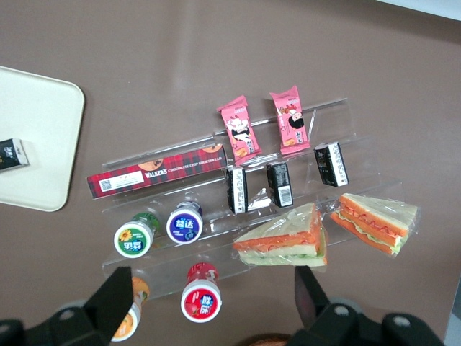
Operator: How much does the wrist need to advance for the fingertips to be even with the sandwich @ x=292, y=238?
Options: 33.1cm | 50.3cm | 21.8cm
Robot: 21.8cm
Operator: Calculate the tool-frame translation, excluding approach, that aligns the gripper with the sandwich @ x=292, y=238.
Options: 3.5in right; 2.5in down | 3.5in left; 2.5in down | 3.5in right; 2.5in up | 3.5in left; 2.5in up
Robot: 3.5in right; 2.5in down
